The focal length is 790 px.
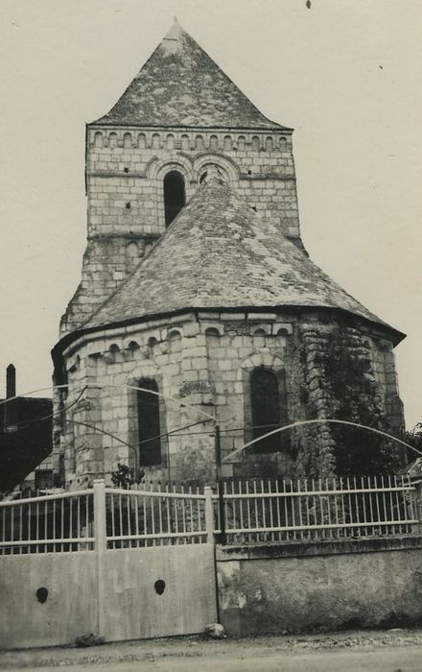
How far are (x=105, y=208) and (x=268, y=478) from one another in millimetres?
13573

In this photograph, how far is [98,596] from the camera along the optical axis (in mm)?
10742

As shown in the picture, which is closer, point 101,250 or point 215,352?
point 215,352

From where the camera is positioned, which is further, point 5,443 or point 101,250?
point 5,443

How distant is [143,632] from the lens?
11.0 meters

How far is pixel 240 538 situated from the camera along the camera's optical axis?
15.1 meters

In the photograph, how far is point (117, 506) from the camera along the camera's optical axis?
15.8 meters

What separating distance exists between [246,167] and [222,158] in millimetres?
920

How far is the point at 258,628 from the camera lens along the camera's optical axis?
11.4 metres

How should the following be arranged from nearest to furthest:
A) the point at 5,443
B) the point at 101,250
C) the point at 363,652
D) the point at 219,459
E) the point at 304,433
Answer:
the point at 363,652, the point at 219,459, the point at 304,433, the point at 101,250, the point at 5,443

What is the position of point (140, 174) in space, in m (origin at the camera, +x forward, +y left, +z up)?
(28.61, 2.55, 5.83)

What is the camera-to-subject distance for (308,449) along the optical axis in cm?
1764

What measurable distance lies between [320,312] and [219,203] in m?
5.32

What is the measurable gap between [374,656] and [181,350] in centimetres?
958

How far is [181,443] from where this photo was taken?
57.8 ft

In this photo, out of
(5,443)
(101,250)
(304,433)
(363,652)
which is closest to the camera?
(363,652)

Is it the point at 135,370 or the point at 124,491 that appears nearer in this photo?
the point at 124,491

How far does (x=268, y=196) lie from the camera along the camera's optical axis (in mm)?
29406

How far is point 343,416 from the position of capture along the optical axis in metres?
17.7

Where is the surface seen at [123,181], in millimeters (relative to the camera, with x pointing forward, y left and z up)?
(28453, 3151, 5527)

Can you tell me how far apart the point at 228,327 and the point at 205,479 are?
368 cm

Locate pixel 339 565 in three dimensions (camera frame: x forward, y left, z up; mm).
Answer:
(12062, -1949, -3497)

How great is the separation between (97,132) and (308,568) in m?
21.0
